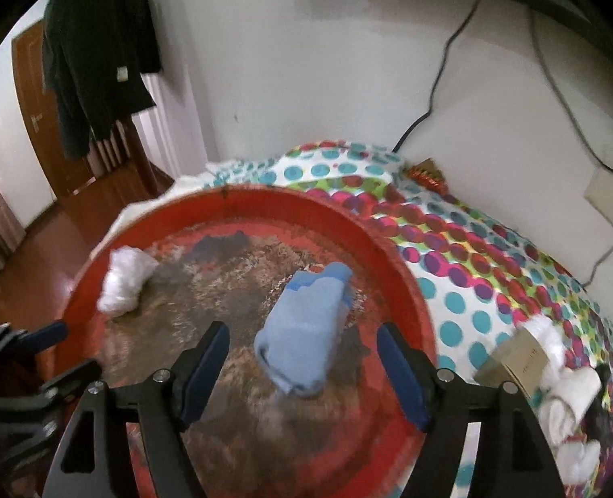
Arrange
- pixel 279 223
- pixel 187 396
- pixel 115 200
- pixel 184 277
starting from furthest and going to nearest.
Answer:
pixel 115 200
pixel 279 223
pixel 184 277
pixel 187 396

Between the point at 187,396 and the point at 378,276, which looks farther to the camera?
the point at 378,276

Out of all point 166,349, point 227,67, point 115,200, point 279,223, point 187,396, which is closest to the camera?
point 187,396

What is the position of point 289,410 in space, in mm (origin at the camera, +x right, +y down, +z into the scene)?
(-12, 110, 144)

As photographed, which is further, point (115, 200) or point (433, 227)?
point (115, 200)

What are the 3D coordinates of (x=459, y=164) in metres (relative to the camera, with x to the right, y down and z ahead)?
(0.217, -0.121, 0.289)

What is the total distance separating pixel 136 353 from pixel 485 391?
23.9cm

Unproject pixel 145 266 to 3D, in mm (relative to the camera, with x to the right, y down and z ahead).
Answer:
(-142, 14, 187)

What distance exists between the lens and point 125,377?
5.82 inches

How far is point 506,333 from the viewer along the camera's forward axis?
6.74 inches

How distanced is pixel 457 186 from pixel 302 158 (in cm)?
23.1

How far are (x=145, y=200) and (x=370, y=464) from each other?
180.8cm

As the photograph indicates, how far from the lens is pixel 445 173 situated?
0.313 m

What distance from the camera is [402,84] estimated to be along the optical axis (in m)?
0.277

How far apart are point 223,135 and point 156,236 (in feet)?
1.792

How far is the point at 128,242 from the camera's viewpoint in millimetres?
226

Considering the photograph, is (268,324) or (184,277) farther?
(184,277)

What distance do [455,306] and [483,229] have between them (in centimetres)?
14.5

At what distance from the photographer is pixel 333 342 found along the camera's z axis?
14.4 centimetres

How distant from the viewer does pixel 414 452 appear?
92 millimetres

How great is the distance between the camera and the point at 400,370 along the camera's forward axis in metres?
0.081

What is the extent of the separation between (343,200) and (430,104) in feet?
0.626

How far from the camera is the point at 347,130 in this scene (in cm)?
39.4
